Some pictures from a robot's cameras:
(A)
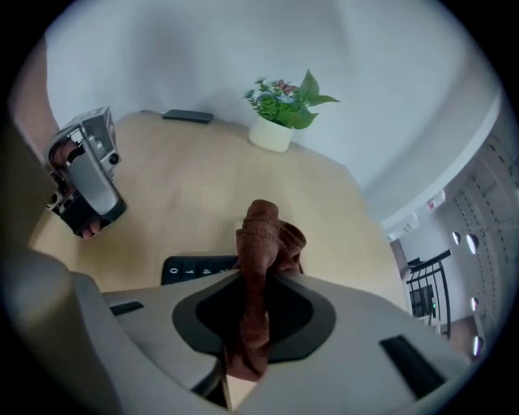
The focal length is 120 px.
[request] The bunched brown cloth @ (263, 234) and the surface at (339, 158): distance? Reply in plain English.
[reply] Somewhere around 25.7 in.
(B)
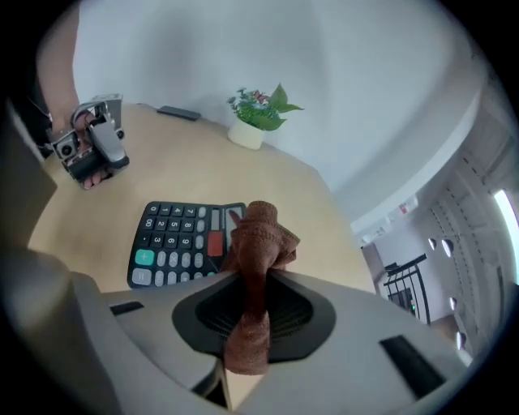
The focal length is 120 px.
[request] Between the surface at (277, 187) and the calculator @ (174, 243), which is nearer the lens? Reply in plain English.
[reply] The calculator @ (174, 243), it seems.
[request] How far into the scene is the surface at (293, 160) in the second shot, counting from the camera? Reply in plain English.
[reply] 22.0 in from the camera.
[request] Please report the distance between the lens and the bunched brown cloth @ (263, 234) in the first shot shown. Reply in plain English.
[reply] 4.0 in.
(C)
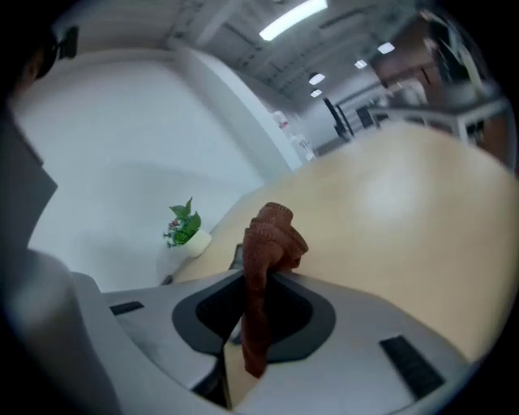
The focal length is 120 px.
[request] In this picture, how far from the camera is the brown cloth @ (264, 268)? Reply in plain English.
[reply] I'd say 3.5 in.
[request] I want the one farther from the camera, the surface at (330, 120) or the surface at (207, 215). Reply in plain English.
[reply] The surface at (330, 120).
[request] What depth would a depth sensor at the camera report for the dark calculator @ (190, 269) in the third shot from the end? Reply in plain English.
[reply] Somewhere near 4.1 in.
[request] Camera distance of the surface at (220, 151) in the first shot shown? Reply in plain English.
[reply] Maybe 10.1 in.
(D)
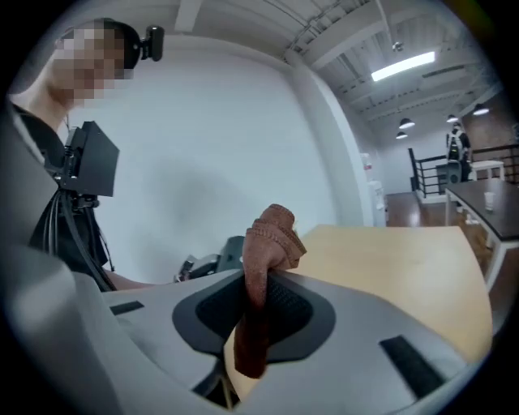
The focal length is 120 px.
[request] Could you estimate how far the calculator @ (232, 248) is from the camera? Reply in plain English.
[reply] 9.0 in or so.
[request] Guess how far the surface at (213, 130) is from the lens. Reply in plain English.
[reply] Its depth is about 24.8 in.
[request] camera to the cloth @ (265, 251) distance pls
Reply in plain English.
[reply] 3.7 in, roughly.
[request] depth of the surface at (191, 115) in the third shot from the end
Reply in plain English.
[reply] I'd say 13.6 in.
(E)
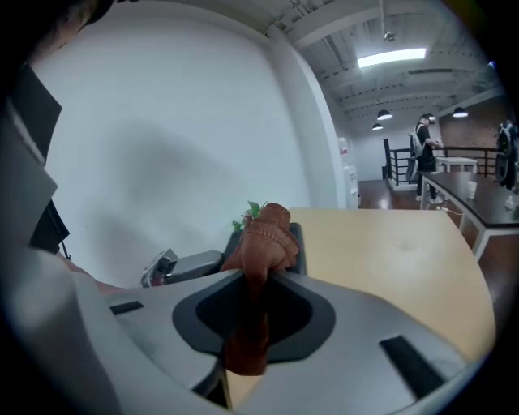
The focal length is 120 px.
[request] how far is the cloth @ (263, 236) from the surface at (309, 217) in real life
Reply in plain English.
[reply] My estimate is 27.3 in.
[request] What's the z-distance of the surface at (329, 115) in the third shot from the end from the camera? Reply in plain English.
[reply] Somewhere near 144.3 in.
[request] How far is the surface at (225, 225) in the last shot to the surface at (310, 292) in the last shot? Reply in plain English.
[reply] approx 22.9 in
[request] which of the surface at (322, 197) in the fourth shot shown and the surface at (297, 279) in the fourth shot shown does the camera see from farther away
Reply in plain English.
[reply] Probably the surface at (322, 197) in the fourth shot shown.
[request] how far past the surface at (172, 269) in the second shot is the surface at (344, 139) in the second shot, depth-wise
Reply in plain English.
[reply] 17.5 in behind.
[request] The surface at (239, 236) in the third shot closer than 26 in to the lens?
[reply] yes
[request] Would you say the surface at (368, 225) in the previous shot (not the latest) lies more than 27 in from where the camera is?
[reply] yes
